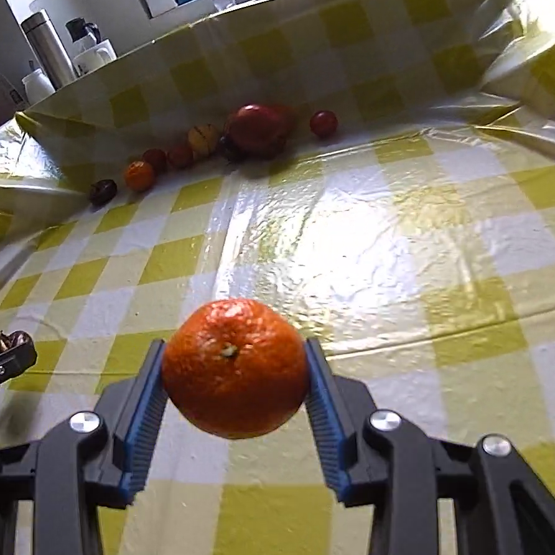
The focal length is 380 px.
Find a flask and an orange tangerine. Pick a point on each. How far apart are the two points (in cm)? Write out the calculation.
Flask: pixel (49, 48), depth ≈ 65.9 cm
Orange tangerine: pixel (234, 367), depth ≈ 9.3 cm
Gap across the image ≈ 61.5 cm
Depth gap = 65.9 - 9.3 = 56.6 cm
Straight-line distance = √(gap across the image² + depth gap²) = √(61.5² + 56.6²) = 83.6 cm
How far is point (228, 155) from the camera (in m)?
0.445
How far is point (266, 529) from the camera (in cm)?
14.8
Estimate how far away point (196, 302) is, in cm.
28.9
